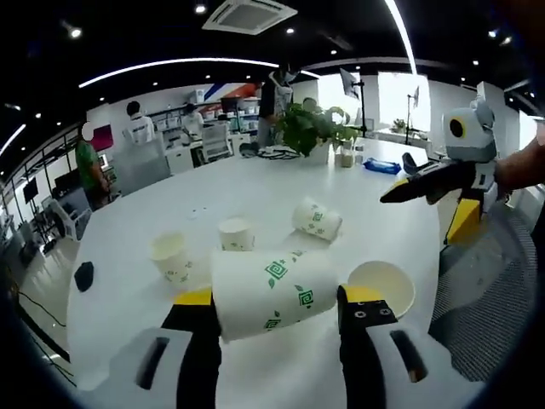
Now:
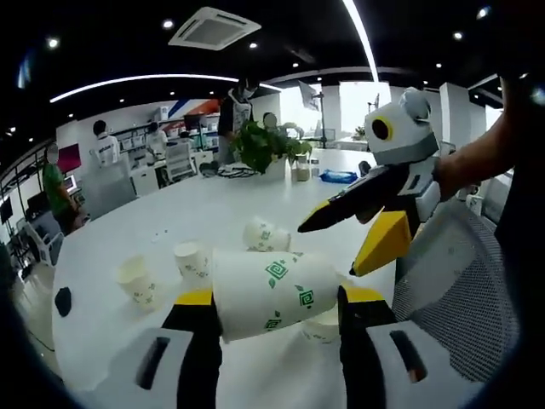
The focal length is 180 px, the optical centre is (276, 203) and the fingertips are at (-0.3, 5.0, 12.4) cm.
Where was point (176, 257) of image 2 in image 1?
[221, 234]
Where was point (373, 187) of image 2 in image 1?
[442, 175]
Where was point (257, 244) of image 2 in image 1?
[307, 225]
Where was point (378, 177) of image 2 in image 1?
[448, 167]
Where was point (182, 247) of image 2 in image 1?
[229, 223]
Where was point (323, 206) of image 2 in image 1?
[401, 183]
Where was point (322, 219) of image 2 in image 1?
[400, 194]
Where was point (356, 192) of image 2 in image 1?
[430, 177]
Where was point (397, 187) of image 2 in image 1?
[467, 180]
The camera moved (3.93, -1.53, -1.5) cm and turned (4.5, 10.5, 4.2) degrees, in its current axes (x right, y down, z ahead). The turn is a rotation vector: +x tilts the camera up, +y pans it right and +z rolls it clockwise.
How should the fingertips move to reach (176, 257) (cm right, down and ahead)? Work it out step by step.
In image 1: (221, 234)
Lens distortion: too large to triangulate
Depth ~ 25.1 cm
Right of the camera ~ -16.3 cm
Down from the camera ~ 8.8 cm
Offset = (right, down, depth) - fingertips = (-16.3, 8.8, 25.1) - (-0.3, 5.0, 12.4) = (-16.0, 3.8, 12.7) cm
Would closing now pinch that exact spot? no
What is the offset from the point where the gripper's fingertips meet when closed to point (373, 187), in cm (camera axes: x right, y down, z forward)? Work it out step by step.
In image 1: (442, 175)
Lens distortion: too large to triangulate
Depth ~ 18.1 cm
Right of the camera ~ 10.8 cm
Down from the camera ~ -1.8 cm
Offset = (right, down, depth) - fingertips = (10.8, -1.8, 18.1) - (-0.3, 5.0, 12.4) = (11.1, -6.8, 5.7) cm
Would closing now pinch that exact spot? no
